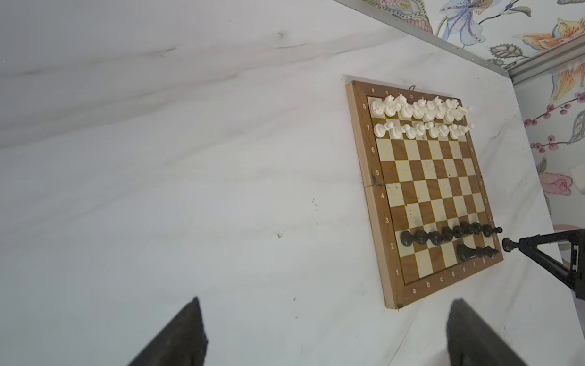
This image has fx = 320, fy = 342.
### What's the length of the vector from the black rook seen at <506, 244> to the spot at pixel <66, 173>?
about 48.9 cm

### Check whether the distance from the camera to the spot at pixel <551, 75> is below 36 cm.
no

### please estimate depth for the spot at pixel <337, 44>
about 38.4 cm

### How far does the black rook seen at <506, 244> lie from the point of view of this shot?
about 41.9 cm

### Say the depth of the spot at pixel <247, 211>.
about 28.8 cm

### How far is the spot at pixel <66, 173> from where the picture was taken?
about 23.1 cm

